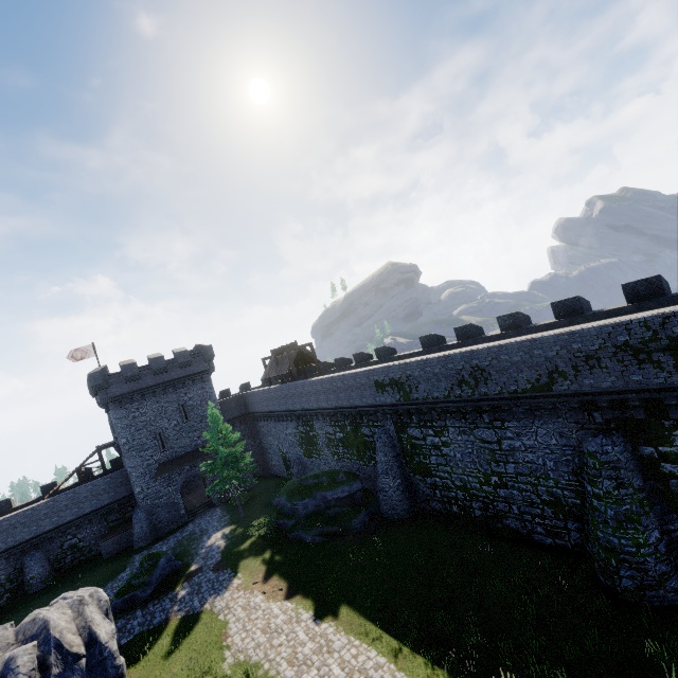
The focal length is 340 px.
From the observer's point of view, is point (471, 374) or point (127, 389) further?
point (127, 389)

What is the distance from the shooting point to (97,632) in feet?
38.7

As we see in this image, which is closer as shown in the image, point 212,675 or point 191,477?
point 212,675

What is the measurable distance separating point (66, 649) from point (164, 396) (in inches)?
1052

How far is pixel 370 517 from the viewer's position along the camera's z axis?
24016 millimetres

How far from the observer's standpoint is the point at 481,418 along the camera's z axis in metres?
18.2

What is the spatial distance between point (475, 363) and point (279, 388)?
22.1 metres

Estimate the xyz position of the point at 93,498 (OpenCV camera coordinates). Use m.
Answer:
(-24.03, 15.62, 33.22)

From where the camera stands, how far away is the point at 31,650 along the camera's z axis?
34.4 ft

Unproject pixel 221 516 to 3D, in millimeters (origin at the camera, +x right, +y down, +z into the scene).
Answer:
(-11201, 16979, 32438)

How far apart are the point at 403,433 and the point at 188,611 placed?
16704 mm

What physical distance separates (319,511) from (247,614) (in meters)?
7.61

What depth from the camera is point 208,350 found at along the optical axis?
38375 mm

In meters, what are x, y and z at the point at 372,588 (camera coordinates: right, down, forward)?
(1.71, 12.82, 17.42)

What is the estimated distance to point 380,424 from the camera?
24.5m

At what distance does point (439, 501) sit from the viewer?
21.9m

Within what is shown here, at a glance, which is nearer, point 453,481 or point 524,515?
point 524,515

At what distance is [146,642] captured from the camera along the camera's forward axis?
59.3ft

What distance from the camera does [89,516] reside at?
32844 mm

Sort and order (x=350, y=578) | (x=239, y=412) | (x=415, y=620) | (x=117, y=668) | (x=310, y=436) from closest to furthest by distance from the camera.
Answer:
1. (x=117, y=668)
2. (x=415, y=620)
3. (x=350, y=578)
4. (x=310, y=436)
5. (x=239, y=412)

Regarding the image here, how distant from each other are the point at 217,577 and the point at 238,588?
8.63ft

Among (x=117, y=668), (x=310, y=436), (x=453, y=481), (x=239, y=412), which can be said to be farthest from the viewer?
(x=239, y=412)

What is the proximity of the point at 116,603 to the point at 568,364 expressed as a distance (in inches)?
1166
